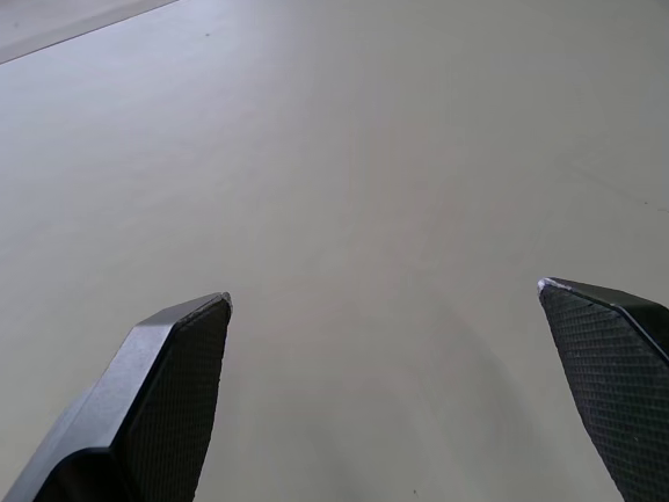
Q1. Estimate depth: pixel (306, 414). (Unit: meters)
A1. 0.110 meters

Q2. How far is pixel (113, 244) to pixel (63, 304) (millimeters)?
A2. 26 millimeters

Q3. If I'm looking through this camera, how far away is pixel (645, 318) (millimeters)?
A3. 72 millimeters

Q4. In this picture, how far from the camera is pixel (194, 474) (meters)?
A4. 0.072 meters

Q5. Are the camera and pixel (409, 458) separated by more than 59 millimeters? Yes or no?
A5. yes

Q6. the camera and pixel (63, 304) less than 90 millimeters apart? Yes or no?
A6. no

